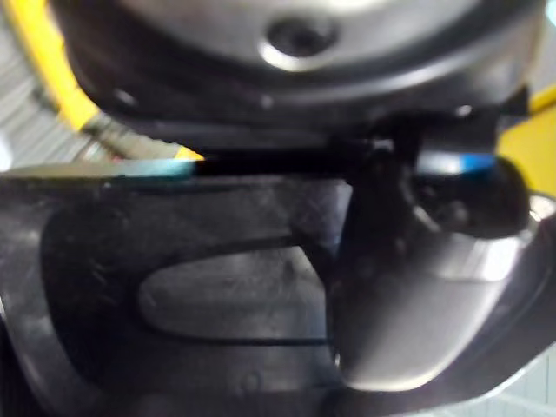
Question: What's farther from the viewpoint: the surface at [344, 274] or the surface at [354, 104]?
Answer: The surface at [344, 274], I'd say.

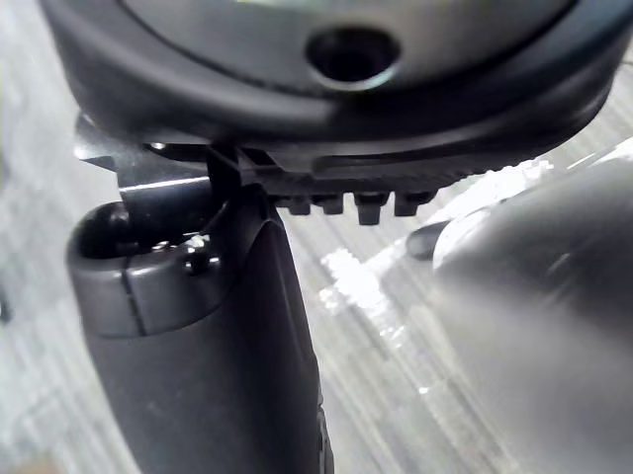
Question: What's farther from the viewpoint: the surface at [449, 184] or the surface at [98, 255]?
Answer: The surface at [449, 184], I'd say.

